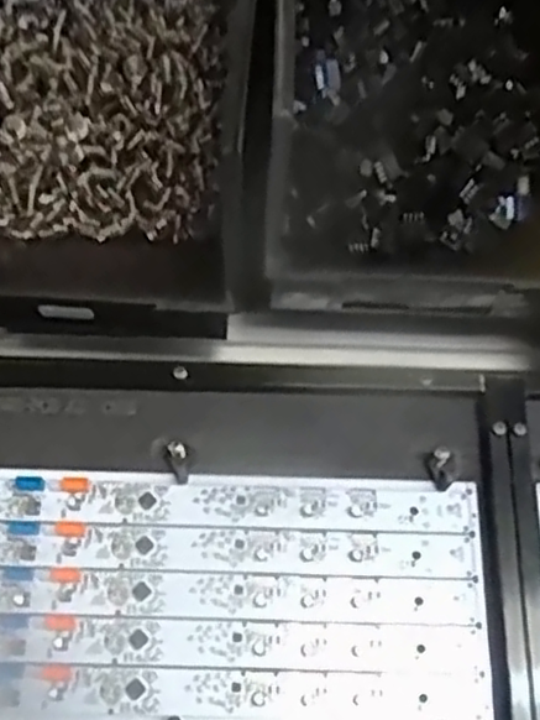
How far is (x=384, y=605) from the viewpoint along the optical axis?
372 mm

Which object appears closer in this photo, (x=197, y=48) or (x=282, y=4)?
(x=282, y=4)

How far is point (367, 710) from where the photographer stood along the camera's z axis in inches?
13.82

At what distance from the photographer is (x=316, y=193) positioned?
1.298 feet

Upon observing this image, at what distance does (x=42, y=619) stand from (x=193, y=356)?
0.488 ft

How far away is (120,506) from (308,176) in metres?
0.184

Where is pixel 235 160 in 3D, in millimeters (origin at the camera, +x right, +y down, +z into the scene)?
(-15, -81, 340)

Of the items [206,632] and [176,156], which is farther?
[176,156]

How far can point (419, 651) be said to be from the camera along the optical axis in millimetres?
364

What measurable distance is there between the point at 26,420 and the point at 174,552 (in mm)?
103

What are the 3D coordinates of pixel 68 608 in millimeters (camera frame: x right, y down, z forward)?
(-95, 117, 364)

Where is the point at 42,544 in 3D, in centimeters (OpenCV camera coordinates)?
(-11.0, 8.9, 37.4)

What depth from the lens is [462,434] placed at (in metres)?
0.408

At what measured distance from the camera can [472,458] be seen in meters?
0.405

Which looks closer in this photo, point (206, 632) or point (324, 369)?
point (206, 632)

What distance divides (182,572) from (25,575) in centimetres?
7.5

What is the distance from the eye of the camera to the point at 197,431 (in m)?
0.403

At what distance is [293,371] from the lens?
0.420m

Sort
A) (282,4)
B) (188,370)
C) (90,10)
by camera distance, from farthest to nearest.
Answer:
1. (90,10)
2. (188,370)
3. (282,4)

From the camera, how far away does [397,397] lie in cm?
41.5

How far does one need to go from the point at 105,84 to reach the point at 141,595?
0.270 meters

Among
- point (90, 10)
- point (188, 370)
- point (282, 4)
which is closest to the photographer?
point (282, 4)

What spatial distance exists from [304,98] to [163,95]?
3.31 inches
